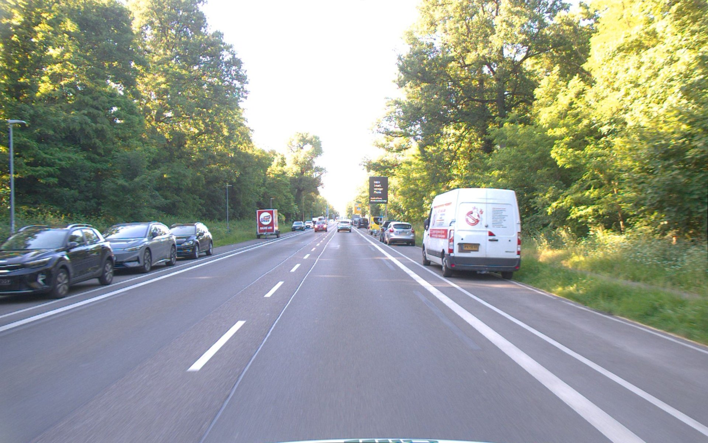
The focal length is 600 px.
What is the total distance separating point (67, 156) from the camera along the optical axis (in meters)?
32.7

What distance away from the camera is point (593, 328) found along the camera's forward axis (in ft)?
29.7

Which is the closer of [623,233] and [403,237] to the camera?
[623,233]

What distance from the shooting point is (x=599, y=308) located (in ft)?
38.5

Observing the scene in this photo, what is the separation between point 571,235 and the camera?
2480 cm

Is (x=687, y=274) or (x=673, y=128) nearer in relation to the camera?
(x=687, y=274)

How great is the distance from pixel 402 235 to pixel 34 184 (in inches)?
856

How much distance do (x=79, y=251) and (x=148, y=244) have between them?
5.01m

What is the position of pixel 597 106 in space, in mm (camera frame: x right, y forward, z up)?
(14649, 36757, 6572)

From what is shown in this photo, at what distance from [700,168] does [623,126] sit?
44.5 ft

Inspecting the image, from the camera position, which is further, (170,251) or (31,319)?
(170,251)

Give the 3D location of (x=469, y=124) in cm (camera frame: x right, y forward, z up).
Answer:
(870, 4736, 706)

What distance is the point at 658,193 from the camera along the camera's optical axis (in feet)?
55.9

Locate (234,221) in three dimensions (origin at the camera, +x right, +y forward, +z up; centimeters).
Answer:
(-1600, 7593, -40)

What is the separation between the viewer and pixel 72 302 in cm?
1207

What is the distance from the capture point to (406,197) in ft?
254

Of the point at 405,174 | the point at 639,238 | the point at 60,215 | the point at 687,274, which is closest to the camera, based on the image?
the point at 687,274

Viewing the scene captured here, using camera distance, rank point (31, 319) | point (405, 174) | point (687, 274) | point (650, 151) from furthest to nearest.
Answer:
point (405, 174) → point (650, 151) → point (687, 274) → point (31, 319)

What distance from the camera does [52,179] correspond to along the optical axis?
105ft

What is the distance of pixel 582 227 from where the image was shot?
1078 inches

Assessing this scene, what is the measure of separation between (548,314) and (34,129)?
103 feet

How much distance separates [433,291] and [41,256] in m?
8.24

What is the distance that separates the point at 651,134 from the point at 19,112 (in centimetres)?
3002
